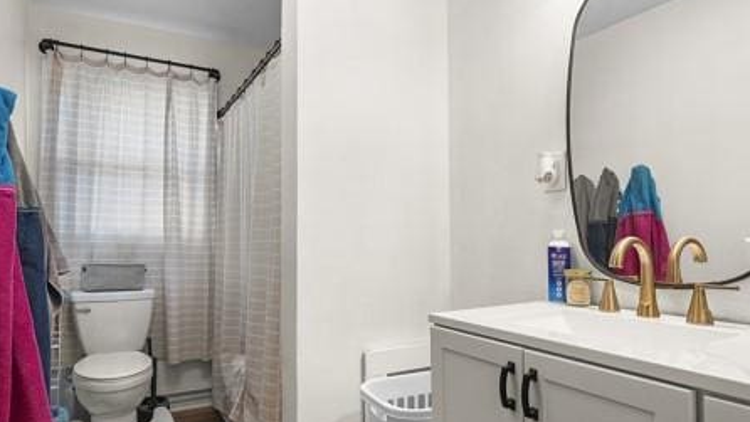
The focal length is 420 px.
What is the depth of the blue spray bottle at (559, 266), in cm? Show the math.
Edge pixels: (559, 229), (559, 302)
Real size ≈ 21.9 cm
Size in pixels = 302 − 229 = 73 px
Depth = focal length × real size / size in pixels = 420 × 21.9 / 73 = 126.0 cm
